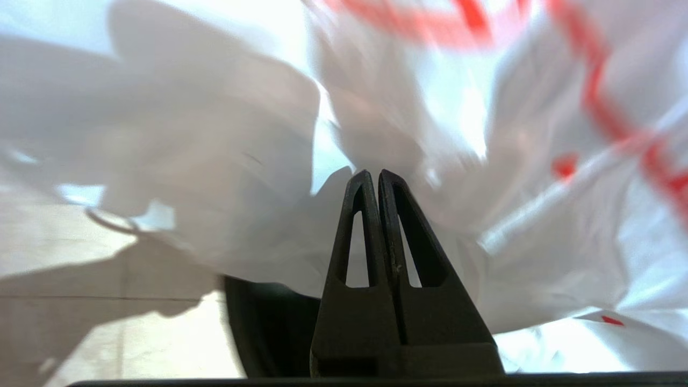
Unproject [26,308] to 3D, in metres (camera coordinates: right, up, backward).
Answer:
(-0.356, -0.125, -0.388)

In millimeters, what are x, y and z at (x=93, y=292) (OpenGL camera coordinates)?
(-291, -111, -401)

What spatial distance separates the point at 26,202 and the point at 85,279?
0.10 meters

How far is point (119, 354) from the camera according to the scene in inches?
16.31

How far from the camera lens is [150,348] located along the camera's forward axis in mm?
421

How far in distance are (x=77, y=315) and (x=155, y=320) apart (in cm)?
8.4

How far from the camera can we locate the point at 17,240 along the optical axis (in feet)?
1.24

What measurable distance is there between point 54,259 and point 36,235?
0.103ft

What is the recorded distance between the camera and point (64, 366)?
403mm

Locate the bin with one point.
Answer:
[269,328]

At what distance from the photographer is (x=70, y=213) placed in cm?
38.7

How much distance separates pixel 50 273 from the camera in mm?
389

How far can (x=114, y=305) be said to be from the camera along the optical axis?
40.7cm

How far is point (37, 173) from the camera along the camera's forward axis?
374 mm

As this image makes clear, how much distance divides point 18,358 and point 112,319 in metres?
0.10
